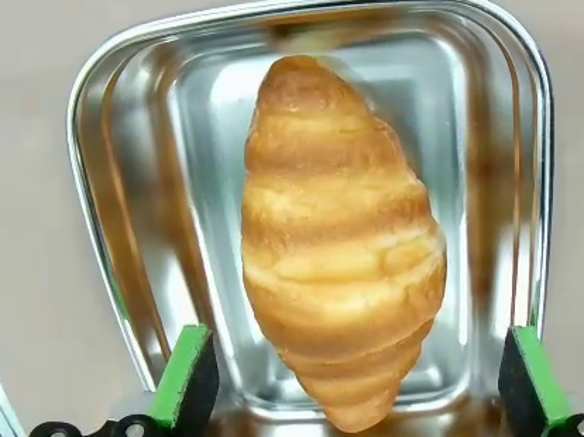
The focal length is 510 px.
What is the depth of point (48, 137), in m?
0.181
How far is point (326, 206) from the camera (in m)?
0.145
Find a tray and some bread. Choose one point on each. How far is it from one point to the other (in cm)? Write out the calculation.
Tray: at (439, 58), depth ≈ 16.5 cm
Bread: at (343, 241), depth ≈ 14.7 cm
Gap across the image ≈ 6.7 cm
Depth gap = 16.5 - 14.7 = 1.8 cm
Distance = √(gap across the image² + depth gap²) = √(6.7² + 1.8²) = 6.9 cm
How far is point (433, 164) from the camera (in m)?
0.181
